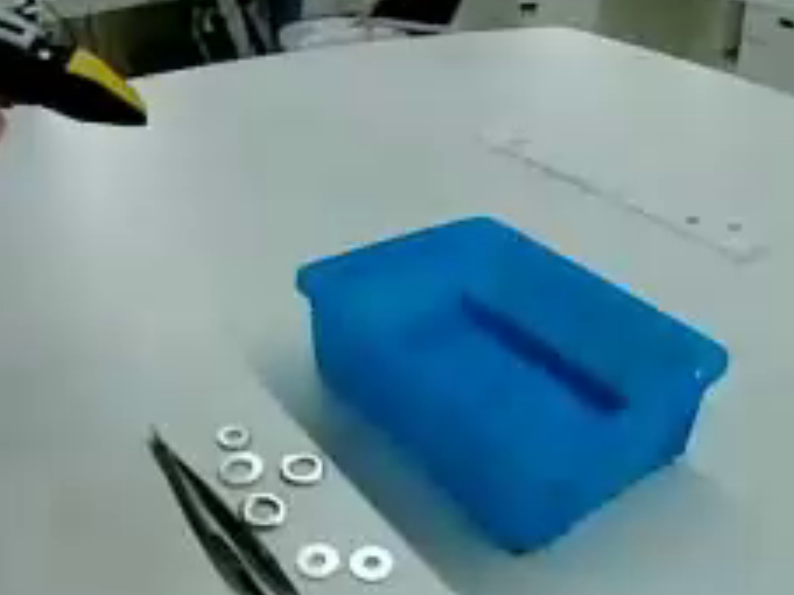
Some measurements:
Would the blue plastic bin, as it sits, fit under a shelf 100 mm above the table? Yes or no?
Yes.

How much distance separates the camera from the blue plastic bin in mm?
About 357 mm.

